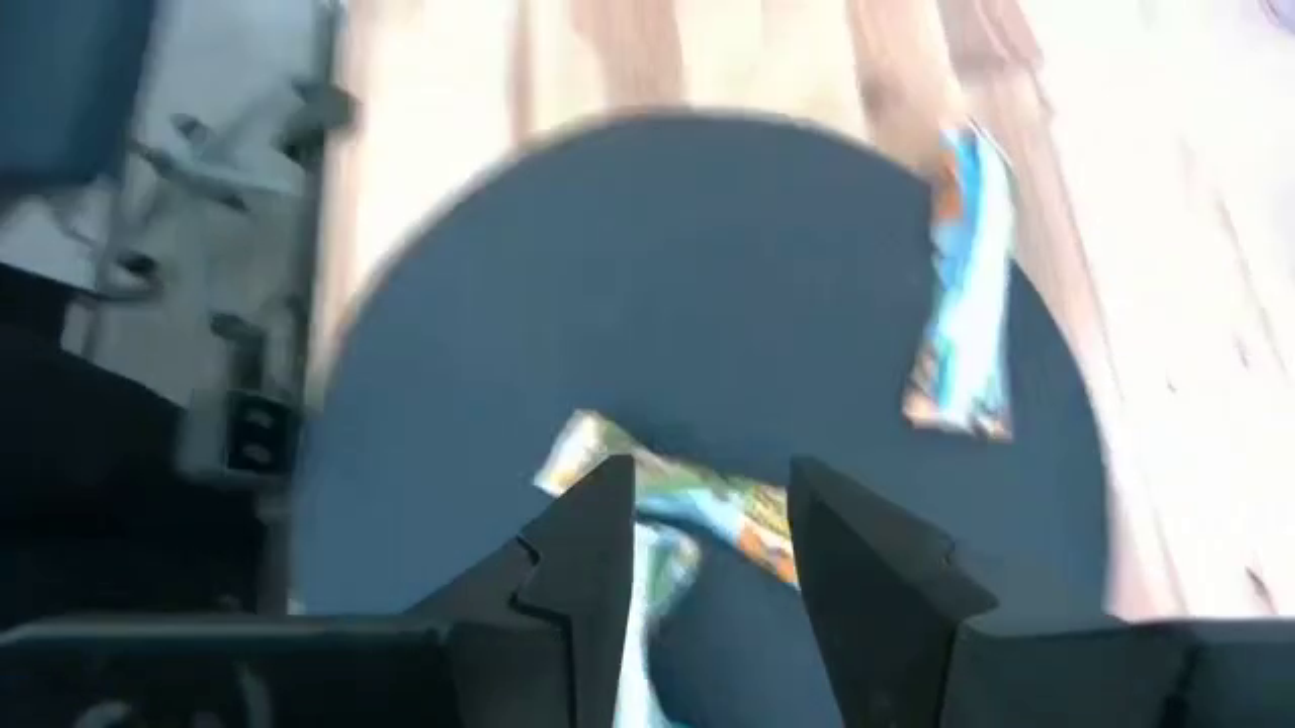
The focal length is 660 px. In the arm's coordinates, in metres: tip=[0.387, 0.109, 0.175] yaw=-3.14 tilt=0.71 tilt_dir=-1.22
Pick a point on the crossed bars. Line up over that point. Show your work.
Crossed bars: at (688, 504)
Going straight down, the gripper lands at: (796, 537)
Gap right in the image ≈ -0.042 m
Gap up in the image ≈ 0.012 m
Image right, in the arm's axes = (cos(yaw), sin(yaw)) = (cos(-3.14), sin(-3.14)) = (-1.000, -0.002)
Image up, in the arm's axes = (-sin(yaw), cos(yaw)) = (0.002, -1.000)
Move = gap right × image right + gap up × image up = -0.042 × (-1.000, -0.002) + 0.012 × (0.002, -1.000) = (0.042, -0.012) m
Target = tip + move = (0.387, 0.109) + (0.042, -0.012) = (0.429, 0.097) m
Length of the move = √(0.042² + (-0.012)²) = 0.044 m
Lined up already (within 0.02 m)? 0.044 ≥ 0.02, so no
